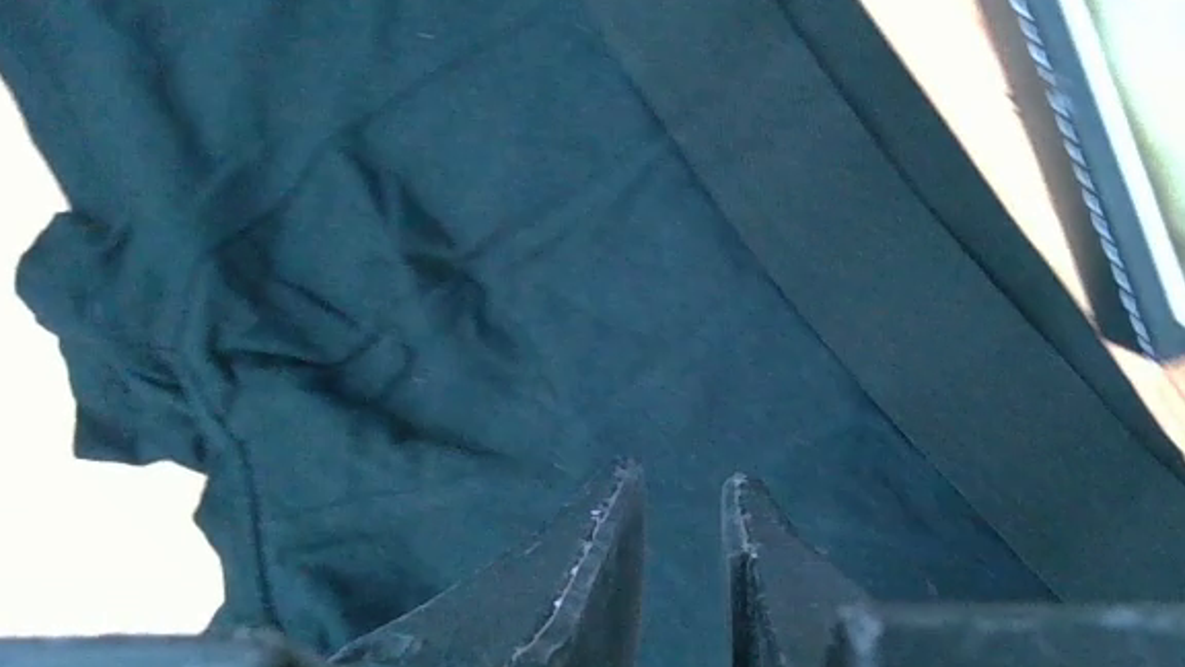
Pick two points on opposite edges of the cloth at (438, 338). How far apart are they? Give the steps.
Physical size ≈ 21.1 cm
Edges: (200, 508), (873, 31)
Size in pixels = √((873 - 200)² + (508 - 31)²) = 825 px
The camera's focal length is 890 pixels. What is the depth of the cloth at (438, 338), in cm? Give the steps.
Depth = focal length × physical size / size in pixels = 890 × 21.1 / 825 = 22.8 cm
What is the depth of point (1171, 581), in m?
0.198
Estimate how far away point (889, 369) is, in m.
0.204
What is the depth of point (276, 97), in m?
0.227
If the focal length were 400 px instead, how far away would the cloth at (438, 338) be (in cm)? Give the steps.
Depth = focal length × physical size / size in pixels = 400 × 21.1 / 825 = 10.2 cm
